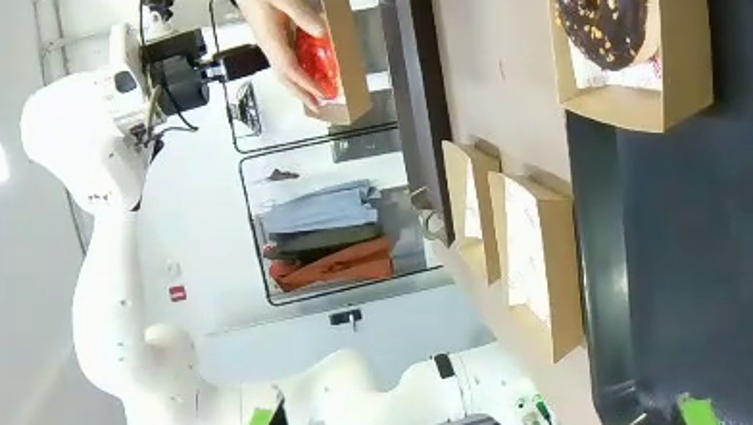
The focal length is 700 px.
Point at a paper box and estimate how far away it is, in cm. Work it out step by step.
Position in the image: (533, 218)
Edge pixels: (528, 180), (554, 359)
Span in the image = sqrt((554 - 528)^2 + (359 - 180)^2) = 181 px
Real span ≈ 14.8 cm
Distance from the camera = focal length * real span / span in the image = 700 * 14.8 / 181 = 57.2 cm
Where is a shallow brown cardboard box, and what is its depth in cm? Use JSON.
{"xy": [631, 108], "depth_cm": 34.7}
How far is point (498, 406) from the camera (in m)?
1.131
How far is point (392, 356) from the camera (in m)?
4.853
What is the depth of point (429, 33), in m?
0.872
